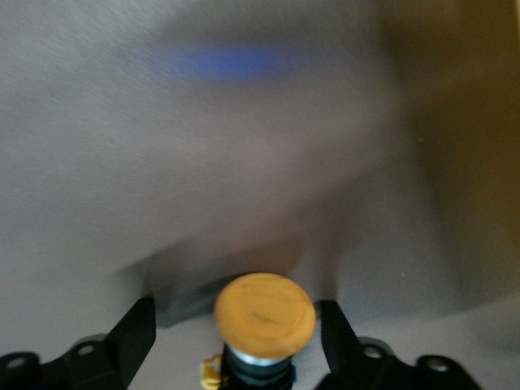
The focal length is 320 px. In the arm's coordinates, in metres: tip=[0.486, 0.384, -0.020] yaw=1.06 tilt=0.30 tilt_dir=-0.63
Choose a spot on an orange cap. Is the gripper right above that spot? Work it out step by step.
Orange cap: pixel (265, 315)
Spot straight below the gripper: (241, 310)
Gap right in the picture ≈ 0.013 m
Gap up in the picture ≈ 0.032 m
Picture right, in the arm's axes = (cos(yaw), sin(yaw)) = (cos(1.06), sin(1.06)) = (0.489, 0.872)
Picture up, in the arm's axes = (-sin(yaw), cos(yaw)) = (-0.872, 0.489)
Move = gap right × picture right + gap up × picture up = 0.013 × (0.489, 0.872) + 0.032 × (-0.872, 0.489) = (-0.022, 0.027) m
New position = tip + move = (0.486, 0.384) + (-0.022, 0.027) = (0.464, 0.411) m
Length of the move = √((-0.022)² + 0.027²) = 0.035 m
Lined up (within 0.02 m)? 0.035 ≥ 0.02, so no
